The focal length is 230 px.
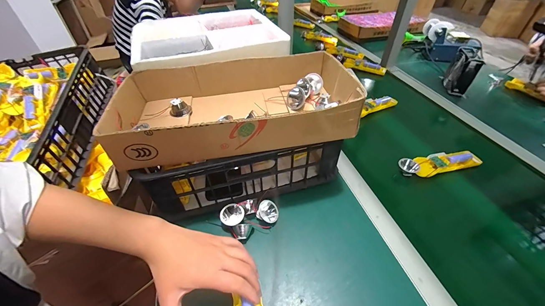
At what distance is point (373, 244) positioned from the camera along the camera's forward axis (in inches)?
16.47

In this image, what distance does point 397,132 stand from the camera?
957mm

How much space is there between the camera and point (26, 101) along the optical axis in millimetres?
588

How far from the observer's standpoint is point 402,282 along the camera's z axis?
368mm

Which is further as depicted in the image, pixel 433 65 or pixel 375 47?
pixel 375 47

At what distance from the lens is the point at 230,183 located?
1.478 feet

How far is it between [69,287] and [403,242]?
71.4 centimetres

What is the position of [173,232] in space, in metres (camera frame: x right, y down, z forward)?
(-0.129, 0.104, 0.307)

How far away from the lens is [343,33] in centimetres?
122.0

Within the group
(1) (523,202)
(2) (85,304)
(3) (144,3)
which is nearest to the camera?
(2) (85,304)

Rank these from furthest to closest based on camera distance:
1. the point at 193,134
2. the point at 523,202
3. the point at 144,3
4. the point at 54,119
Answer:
the point at 144,3
the point at 523,202
the point at 54,119
the point at 193,134

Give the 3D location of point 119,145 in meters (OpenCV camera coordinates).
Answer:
(-0.224, -0.011, 0.343)

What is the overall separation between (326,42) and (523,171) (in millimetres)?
911

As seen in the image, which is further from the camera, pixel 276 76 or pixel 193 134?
pixel 276 76

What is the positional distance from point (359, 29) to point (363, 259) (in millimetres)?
1072

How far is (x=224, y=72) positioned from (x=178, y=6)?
1.081 meters

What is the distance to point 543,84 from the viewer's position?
2.370 ft

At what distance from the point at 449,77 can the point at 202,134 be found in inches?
33.89

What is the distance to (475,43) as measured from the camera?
945mm

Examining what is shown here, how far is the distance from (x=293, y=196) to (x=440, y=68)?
91.0 cm

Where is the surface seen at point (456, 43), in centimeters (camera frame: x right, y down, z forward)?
(72.8, -43.2, 92.8)

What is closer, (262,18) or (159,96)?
(159,96)

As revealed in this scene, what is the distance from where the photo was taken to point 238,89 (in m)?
0.545
